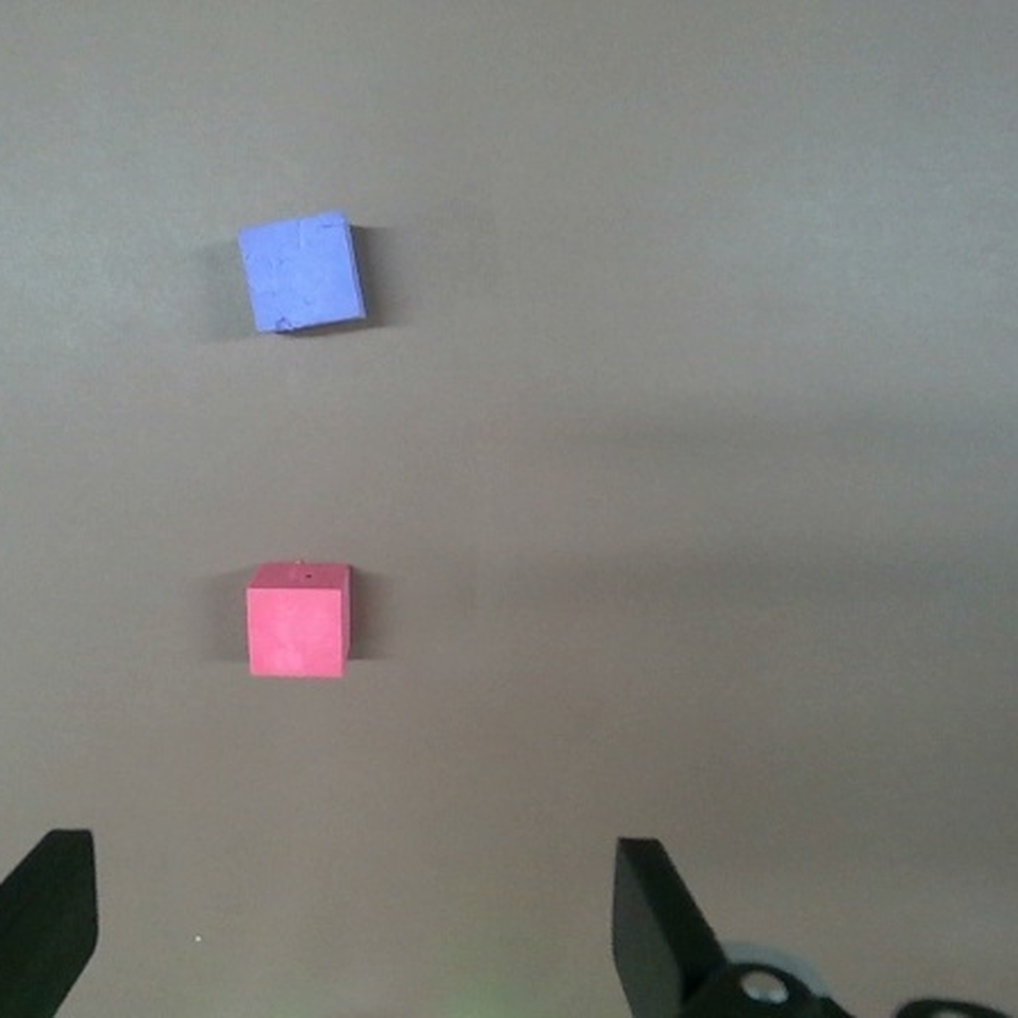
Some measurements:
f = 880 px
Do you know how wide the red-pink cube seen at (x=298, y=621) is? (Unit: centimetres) 6.6 cm.
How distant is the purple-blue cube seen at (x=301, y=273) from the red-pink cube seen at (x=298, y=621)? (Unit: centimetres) 21.1 cm.
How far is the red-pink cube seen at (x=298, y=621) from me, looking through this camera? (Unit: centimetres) 55.8 cm.
